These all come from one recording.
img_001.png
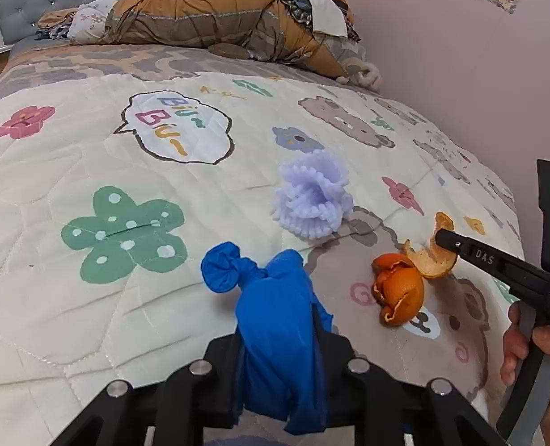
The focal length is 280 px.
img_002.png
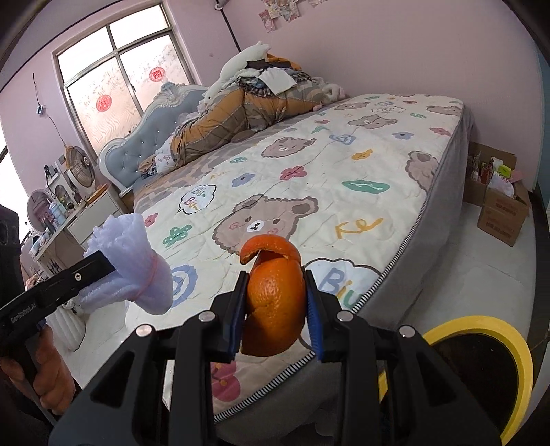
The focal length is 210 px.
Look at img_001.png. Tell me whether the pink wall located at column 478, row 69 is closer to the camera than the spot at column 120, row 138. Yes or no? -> no
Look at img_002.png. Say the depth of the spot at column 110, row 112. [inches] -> 60.4 inches
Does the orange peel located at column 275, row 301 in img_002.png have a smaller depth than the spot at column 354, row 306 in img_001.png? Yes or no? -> yes
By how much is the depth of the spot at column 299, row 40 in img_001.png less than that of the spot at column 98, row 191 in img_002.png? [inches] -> 14.8 inches
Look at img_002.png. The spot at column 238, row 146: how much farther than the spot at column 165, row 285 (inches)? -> 42.3 inches
